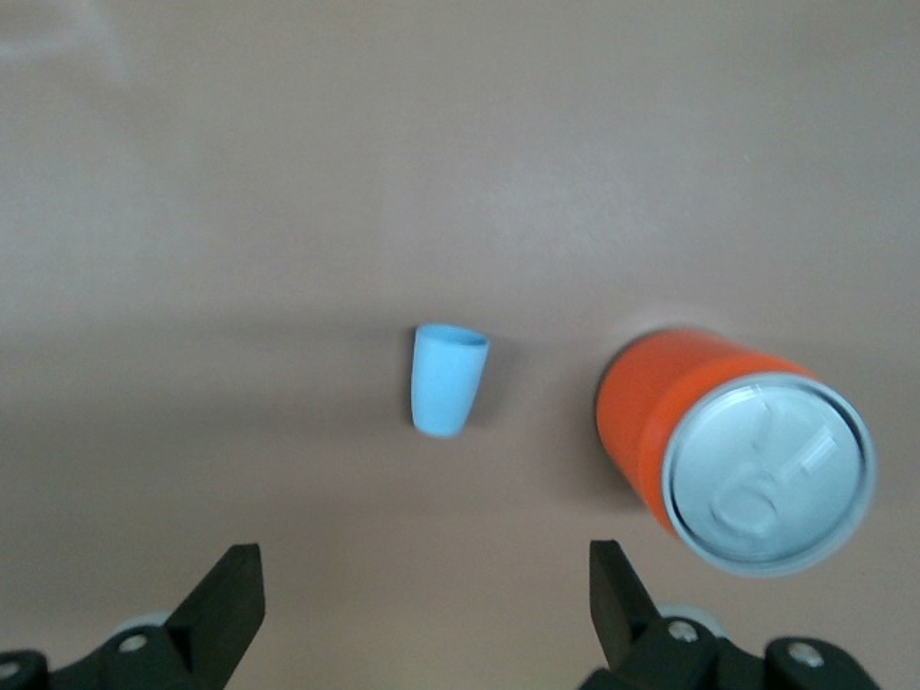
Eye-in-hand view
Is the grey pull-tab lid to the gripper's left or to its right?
Right

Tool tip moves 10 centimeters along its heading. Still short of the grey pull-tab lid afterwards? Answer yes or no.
Yes

